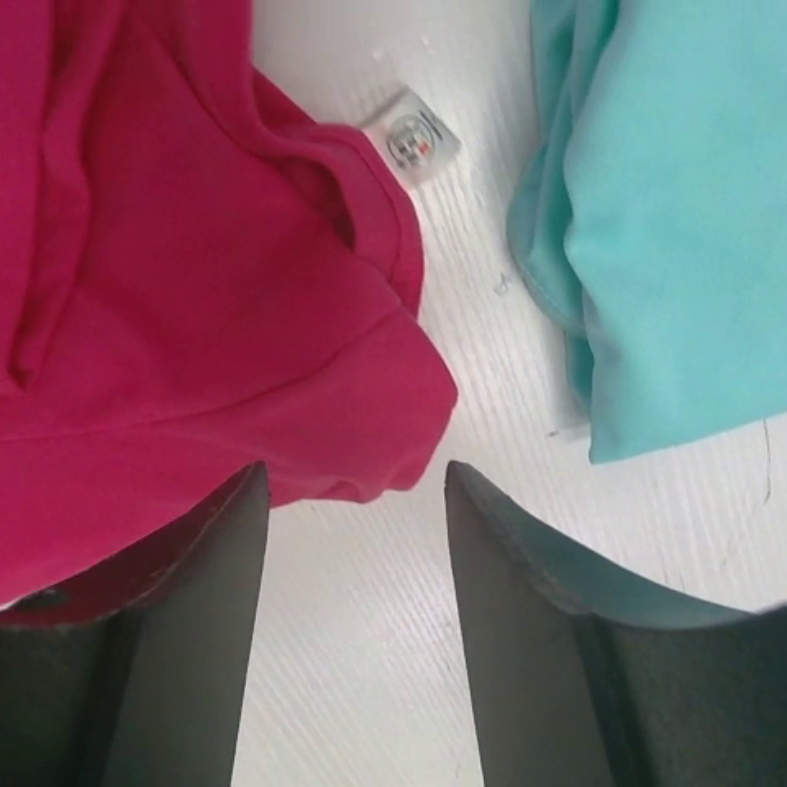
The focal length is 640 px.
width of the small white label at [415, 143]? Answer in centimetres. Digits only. 2.7
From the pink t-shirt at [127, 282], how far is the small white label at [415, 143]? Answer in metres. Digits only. 0.104
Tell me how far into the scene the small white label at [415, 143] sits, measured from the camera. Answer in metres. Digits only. 0.206
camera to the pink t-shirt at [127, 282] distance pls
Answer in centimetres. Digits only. 20.8
